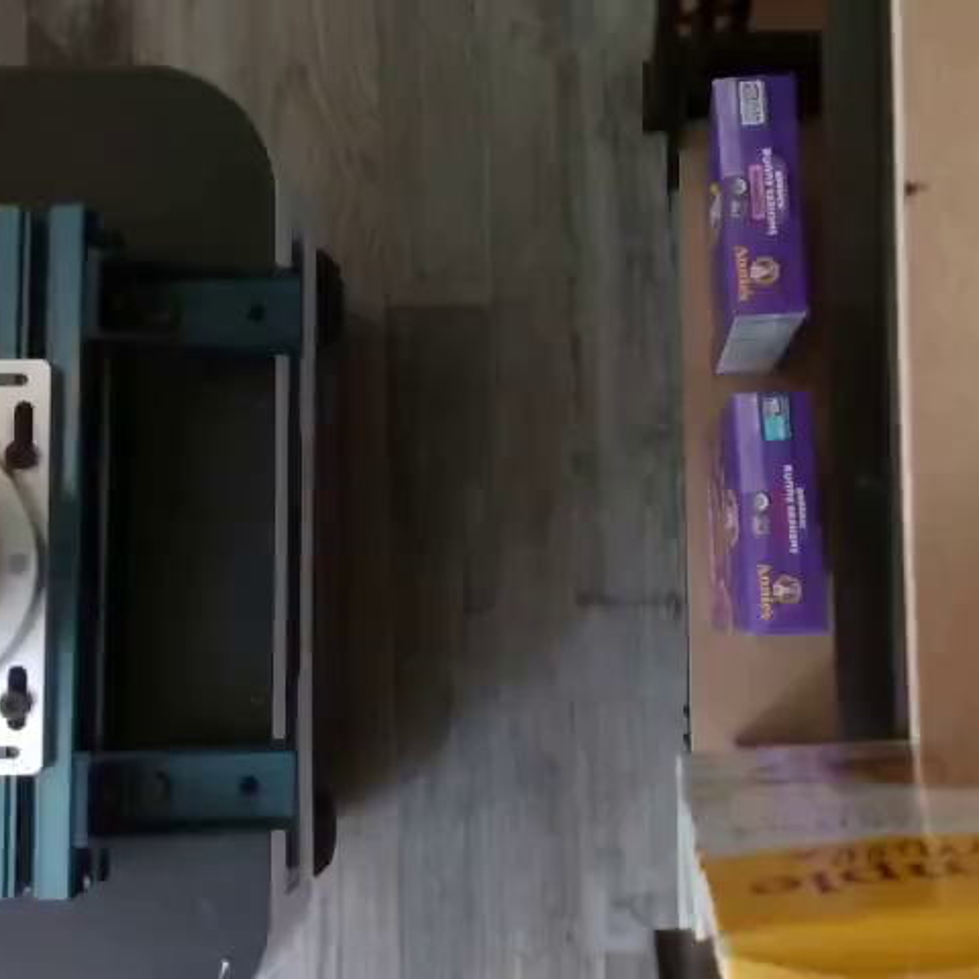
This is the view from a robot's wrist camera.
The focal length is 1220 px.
If the camera stays put, does the chocolate box at (753,209) need to go right or left to end up horizontally centred?
Options: right | left
left
Is the chocolate box at (753,209) more than 10 cm in width?
Options: Yes | No
No
